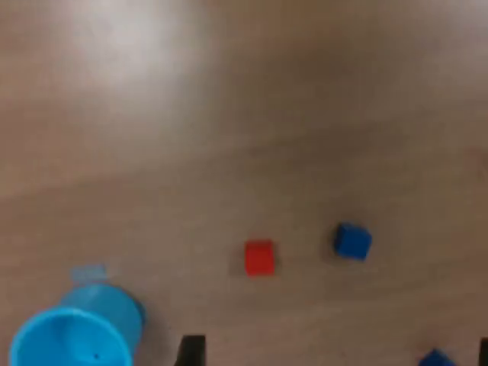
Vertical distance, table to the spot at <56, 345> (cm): 2
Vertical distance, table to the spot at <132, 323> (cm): 4
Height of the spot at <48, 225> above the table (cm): 0
